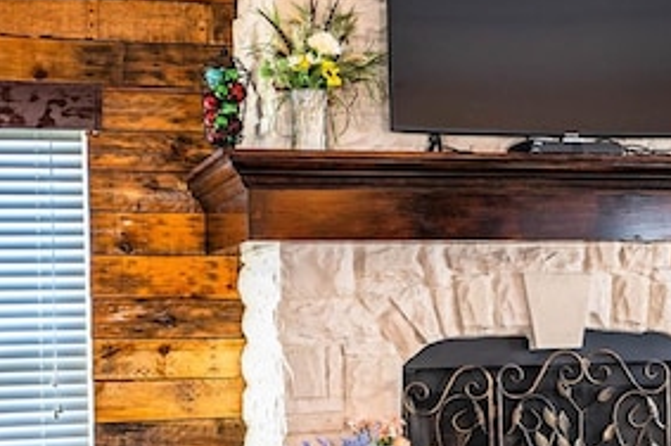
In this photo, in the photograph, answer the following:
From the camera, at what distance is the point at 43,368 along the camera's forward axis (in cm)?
562

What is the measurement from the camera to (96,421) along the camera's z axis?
5614mm

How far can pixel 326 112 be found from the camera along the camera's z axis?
201 inches

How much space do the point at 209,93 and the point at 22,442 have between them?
4.67ft

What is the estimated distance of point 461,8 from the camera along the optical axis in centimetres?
535

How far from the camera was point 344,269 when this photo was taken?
5167mm

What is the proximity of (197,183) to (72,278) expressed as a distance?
60cm

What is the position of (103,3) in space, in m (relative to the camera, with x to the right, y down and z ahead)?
(-0.84, -0.79, 5.74)

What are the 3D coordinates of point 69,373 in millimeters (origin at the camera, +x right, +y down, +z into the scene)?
(-954, 546, 5634)

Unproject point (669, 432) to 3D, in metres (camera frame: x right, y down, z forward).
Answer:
(1.20, 0.75, 5.41)

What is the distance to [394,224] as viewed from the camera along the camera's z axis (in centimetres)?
497

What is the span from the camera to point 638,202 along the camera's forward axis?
17.1 feet

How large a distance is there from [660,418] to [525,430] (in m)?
0.52

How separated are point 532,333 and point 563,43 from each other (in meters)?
1.04

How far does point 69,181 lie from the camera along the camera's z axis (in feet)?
18.7

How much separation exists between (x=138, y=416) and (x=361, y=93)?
1449 millimetres

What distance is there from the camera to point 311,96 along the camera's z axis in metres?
5.05

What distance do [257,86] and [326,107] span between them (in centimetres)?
33
